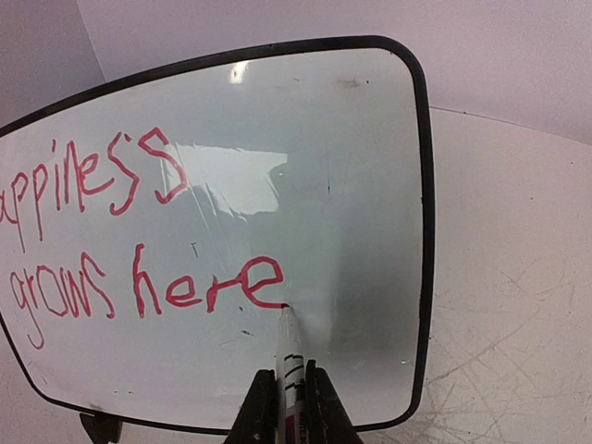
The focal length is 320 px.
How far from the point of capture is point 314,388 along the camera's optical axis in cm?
7.8

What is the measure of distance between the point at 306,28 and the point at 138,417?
1.837ft

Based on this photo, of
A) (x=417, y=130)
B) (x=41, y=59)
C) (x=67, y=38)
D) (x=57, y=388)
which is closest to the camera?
(x=417, y=130)

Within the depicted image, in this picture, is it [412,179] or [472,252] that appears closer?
[412,179]

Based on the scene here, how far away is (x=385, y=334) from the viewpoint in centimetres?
14.4

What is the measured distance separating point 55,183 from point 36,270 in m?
0.061

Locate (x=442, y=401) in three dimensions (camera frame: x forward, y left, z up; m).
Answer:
(0.189, -0.111, -0.130)

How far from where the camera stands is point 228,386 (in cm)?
15.8

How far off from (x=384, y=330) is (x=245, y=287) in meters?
0.070

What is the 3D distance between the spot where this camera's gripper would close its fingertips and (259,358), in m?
0.063

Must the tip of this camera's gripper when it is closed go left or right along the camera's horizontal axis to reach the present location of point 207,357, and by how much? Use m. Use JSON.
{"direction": "left", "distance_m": 0.046}

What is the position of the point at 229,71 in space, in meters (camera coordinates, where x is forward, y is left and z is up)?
(0.121, 0.025, 0.063)

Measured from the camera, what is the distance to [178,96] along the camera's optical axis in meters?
0.124

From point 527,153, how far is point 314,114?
1.375ft

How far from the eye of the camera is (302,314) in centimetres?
14.4

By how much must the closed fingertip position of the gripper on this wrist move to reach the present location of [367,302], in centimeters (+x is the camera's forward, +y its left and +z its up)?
(4.7, -3.4, 1.4)

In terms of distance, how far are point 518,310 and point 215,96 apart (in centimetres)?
28.6

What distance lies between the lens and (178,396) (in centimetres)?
16.4

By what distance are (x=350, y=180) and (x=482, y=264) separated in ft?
0.705

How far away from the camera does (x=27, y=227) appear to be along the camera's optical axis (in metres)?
0.146

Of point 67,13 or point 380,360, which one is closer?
point 380,360

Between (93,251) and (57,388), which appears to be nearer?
(93,251)

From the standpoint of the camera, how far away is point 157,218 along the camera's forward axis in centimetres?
13.8

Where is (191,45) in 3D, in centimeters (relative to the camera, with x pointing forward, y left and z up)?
(55.3, 19.6, 35.6)

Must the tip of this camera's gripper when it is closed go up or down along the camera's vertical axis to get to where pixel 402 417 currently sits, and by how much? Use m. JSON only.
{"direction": "down", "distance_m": 0.066}

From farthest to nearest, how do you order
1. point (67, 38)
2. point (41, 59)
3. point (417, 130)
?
point (67, 38)
point (41, 59)
point (417, 130)

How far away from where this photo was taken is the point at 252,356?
0.152 m
